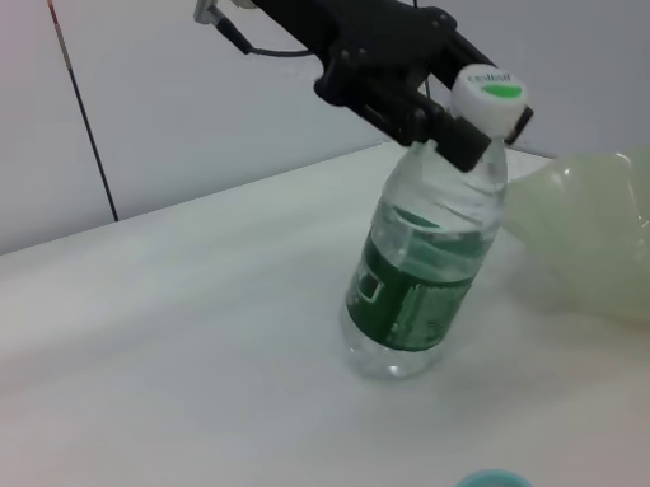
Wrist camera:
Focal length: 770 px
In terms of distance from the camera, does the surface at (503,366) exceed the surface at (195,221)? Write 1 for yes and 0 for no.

0

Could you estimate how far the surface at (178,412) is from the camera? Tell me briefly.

Estimated at 44.9 cm.

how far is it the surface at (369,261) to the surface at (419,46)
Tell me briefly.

Around 11.6 cm, point to point.

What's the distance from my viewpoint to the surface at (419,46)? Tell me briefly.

36.7 cm, roughly.

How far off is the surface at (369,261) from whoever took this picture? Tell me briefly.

It's roughly 41.5 cm from the lens.

